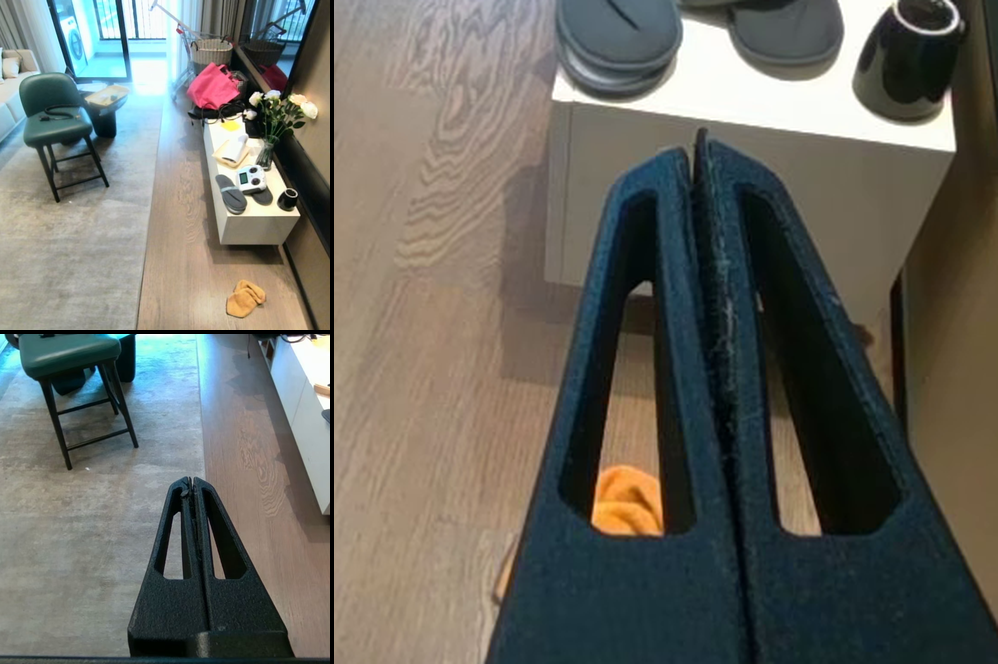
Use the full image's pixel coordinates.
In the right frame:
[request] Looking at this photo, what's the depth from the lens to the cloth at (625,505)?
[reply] Around 125 cm.
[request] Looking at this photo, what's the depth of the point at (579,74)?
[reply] Around 102 cm.
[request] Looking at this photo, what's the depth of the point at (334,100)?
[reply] Around 150 cm.
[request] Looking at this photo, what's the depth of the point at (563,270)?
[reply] Around 125 cm.
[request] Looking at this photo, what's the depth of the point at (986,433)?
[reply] Around 102 cm.
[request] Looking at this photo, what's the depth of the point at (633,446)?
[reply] Around 131 cm.
